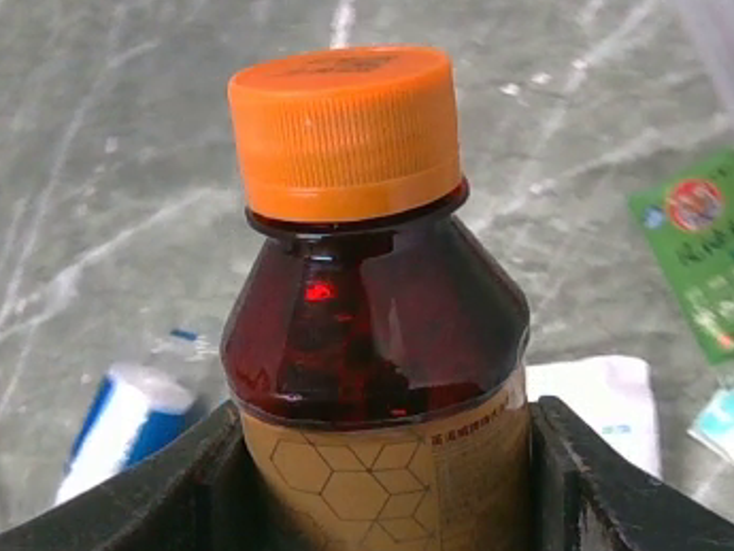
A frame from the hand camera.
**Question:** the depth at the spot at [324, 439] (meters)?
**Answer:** 0.105 metres

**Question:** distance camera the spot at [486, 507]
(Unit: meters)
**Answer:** 0.113 metres

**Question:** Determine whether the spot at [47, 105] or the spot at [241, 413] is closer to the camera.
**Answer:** the spot at [241, 413]

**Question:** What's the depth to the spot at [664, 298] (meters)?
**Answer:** 0.254 metres

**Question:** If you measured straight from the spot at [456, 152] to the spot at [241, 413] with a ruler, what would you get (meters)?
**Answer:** 0.046 metres

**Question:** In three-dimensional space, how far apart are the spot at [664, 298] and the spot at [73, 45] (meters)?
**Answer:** 0.271 metres

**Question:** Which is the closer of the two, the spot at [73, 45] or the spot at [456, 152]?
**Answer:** the spot at [456, 152]

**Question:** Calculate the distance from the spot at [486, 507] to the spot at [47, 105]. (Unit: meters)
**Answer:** 0.325 metres

